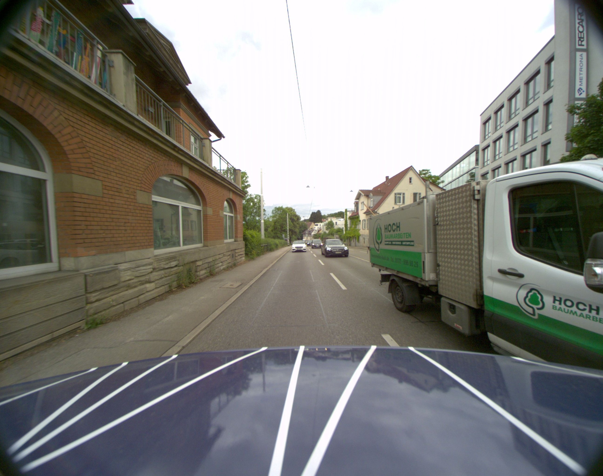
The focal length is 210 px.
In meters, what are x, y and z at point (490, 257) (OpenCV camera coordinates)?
(1.99, 0.18, 2.25)

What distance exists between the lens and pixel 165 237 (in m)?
6.33

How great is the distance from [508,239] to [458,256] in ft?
1.52

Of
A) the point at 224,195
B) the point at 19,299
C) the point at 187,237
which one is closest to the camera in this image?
the point at 19,299

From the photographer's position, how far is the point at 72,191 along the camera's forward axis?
3513 mm

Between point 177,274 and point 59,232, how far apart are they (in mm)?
3065

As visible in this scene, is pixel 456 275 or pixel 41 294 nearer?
pixel 456 275

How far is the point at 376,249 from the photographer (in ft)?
16.9

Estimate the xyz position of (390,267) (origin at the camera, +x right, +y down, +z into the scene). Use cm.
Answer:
(178, 55, 429)

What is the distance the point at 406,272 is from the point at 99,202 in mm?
5887

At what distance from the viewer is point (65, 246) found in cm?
345

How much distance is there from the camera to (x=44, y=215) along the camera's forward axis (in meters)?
3.41

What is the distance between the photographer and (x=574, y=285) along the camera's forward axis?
158 cm

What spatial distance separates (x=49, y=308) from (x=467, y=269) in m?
5.48

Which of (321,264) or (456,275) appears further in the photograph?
(321,264)

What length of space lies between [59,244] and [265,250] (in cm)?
1752

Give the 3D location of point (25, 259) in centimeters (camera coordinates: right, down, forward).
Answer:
(-425, 29, 325)

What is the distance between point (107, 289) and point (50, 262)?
916 millimetres

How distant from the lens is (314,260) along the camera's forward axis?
52.5ft

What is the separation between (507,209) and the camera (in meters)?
2.37

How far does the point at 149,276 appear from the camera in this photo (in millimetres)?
5189

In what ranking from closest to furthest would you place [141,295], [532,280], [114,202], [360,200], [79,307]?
[532,280]
[79,307]
[114,202]
[141,295]
[360,200]

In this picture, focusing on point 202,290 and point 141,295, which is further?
point 202,290
